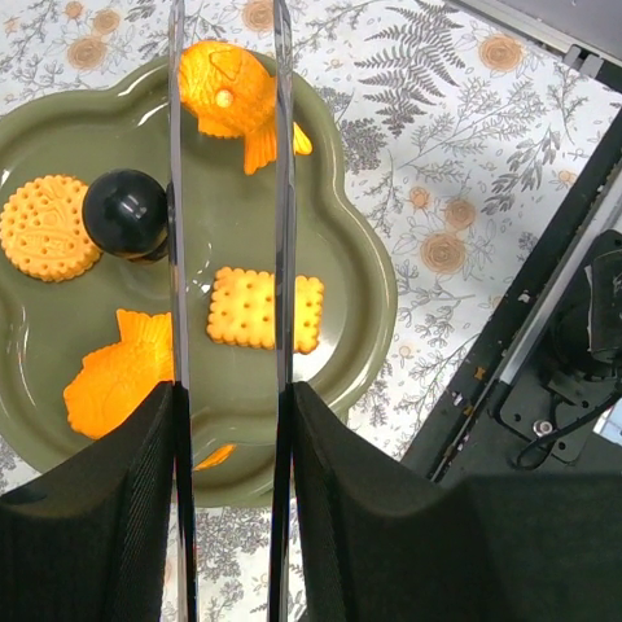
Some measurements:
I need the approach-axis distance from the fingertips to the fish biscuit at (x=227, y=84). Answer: 0.097 m.
